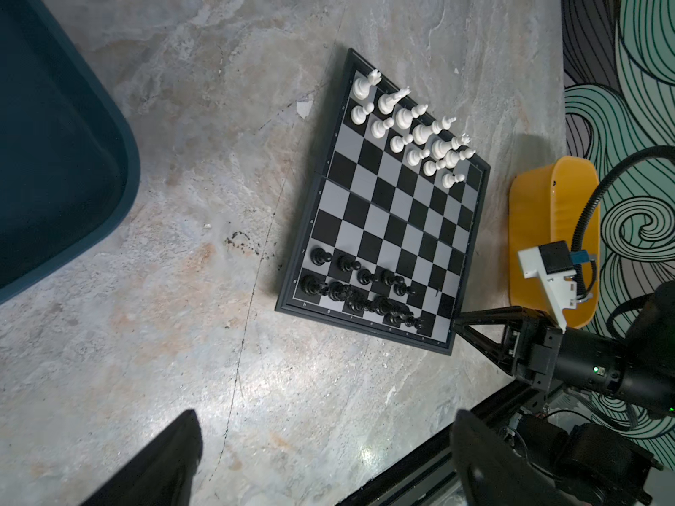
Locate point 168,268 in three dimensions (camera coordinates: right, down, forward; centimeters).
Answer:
(-13.6, 1.2, 22.2)

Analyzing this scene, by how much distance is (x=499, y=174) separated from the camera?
459mm

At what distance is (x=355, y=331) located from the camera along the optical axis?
314mm

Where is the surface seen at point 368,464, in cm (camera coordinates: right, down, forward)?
(3.6, 23.1, 32.7)

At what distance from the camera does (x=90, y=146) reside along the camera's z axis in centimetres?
19.3

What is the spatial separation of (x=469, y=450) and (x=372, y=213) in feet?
0.772

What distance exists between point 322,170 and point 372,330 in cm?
16.1

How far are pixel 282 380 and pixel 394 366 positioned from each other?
14.4 centimetres

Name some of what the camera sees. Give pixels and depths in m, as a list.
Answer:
- teal tray (14, 153): 0.174 m

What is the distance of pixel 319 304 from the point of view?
26.5 cm

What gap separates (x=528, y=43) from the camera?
1.623 ft

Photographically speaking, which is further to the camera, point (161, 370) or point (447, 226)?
point (447, 226)

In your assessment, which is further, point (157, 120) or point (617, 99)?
point (617, 99)

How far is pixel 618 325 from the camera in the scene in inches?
23.79

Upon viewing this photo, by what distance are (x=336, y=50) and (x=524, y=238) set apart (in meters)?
0.367

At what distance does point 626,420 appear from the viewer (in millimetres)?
608

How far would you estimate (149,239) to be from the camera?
21.5 cm

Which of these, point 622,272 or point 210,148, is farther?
point 622,272
